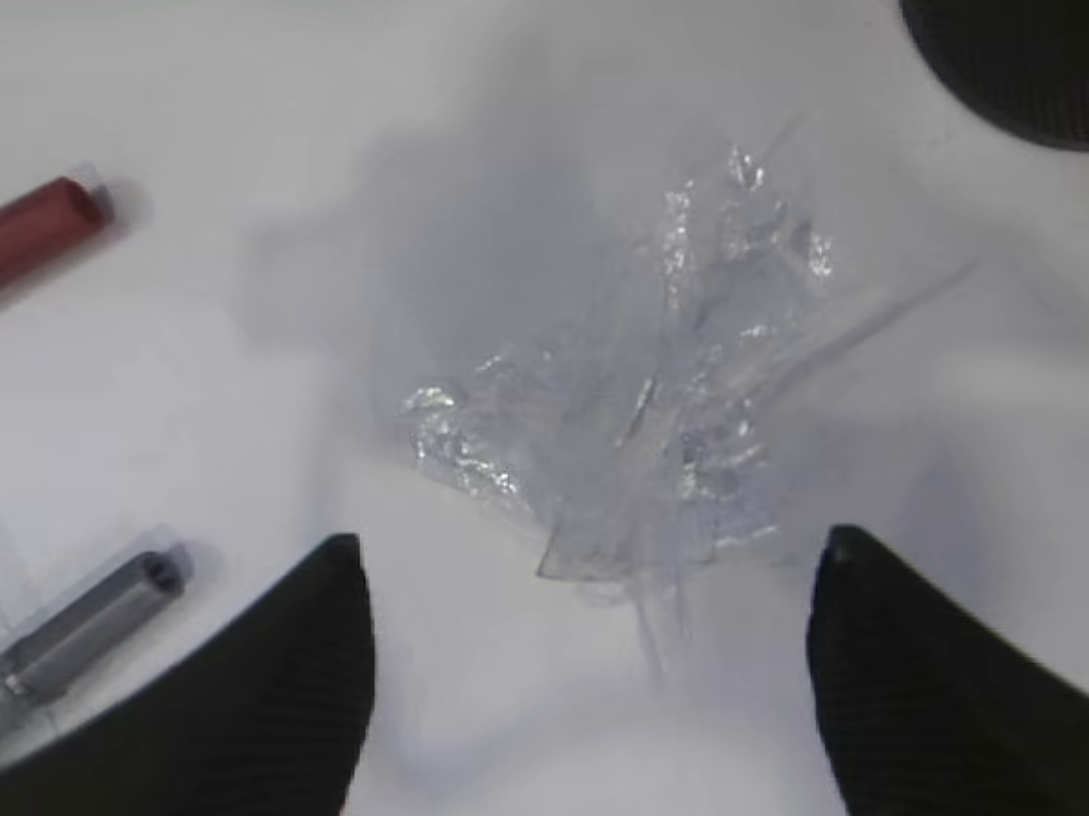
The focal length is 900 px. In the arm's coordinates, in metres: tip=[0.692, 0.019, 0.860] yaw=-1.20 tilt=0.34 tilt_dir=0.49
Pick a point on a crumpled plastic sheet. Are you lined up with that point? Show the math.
Crumpled plastic sheet: at (646, 420)
Going straight down, the gripper lands at: (591, 465)
Gap right in the image ≈ 0.011 m
Gap up in the image ≈ 0.010 m
Image right, in the arm's axes = (cos(yaw), sin(yaw)) = (cos(-1.20), sin(-1.20)) = (0.362, -0.932)
Image up, in the arm's axes = (-sin(yaw), cos(yaw)) = (0.932, 0.362)
Move = gap right * image right + gap up * image up = 0.011 * (0.362, -0.932) + 0.010 * (0.932, 0.362) = (0.013, -0.007) m
Goal = tip + move = (0.692, 0.019) + (0.013, -0.007) = (0.705, 0.012) m
Length of the move = sqrt(0.013^2 + (-0.007)^2) = 0.015 m
Lined up (within 0.02 m)? 0.015 < 0.02, so yes
